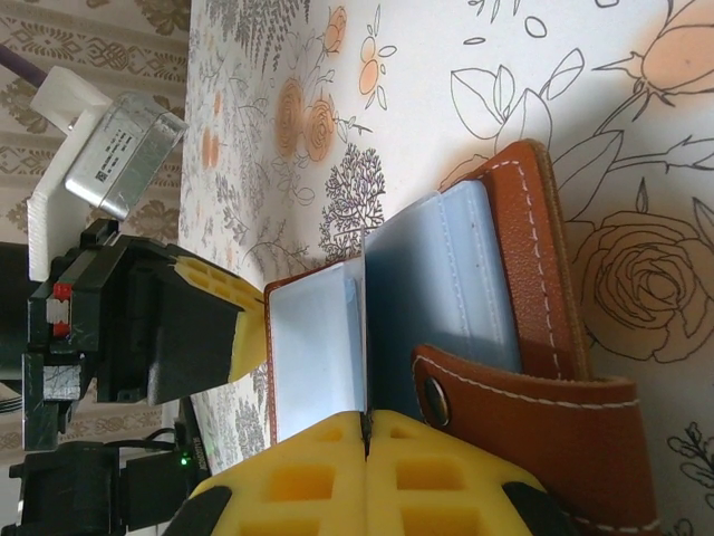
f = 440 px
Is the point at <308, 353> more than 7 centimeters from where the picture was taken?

Yep

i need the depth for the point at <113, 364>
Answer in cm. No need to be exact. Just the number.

18

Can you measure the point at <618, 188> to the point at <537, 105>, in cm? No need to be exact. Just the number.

3

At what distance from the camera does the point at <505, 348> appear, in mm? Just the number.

82

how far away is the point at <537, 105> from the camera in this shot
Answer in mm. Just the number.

94

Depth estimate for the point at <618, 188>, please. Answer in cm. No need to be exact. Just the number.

8

